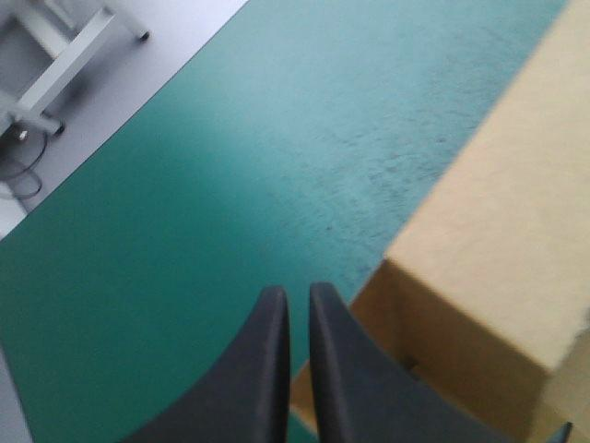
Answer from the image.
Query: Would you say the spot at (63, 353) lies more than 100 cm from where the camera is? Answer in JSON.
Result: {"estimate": false}
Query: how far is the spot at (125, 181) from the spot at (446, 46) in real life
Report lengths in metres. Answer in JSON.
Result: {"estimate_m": 0.436}
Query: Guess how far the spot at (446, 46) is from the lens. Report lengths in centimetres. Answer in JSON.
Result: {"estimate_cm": 50.0}
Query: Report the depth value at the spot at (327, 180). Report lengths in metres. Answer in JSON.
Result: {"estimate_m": 0.503}
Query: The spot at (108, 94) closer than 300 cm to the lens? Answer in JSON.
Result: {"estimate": true}
